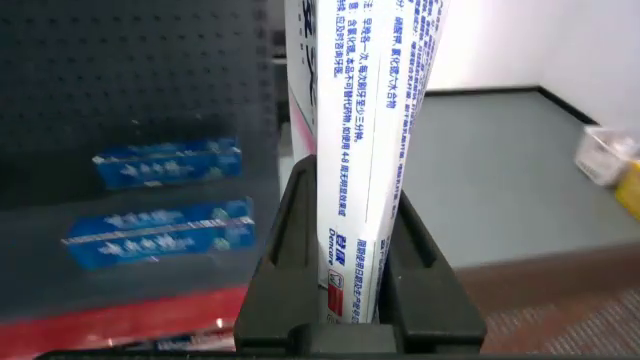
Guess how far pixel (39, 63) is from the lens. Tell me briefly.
About 394 millimetres.

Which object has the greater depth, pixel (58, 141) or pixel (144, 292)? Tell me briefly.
It's pixel (58, 141).

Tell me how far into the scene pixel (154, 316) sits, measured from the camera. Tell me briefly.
322 millimetres.

